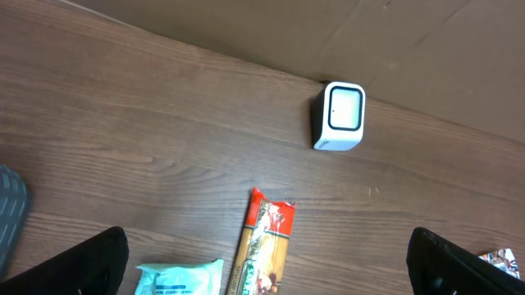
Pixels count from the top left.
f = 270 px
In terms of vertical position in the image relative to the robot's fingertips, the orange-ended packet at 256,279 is further down.
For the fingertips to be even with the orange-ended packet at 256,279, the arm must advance 0.221 m.
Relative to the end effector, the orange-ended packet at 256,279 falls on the left.
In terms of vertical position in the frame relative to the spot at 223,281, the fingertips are further up.
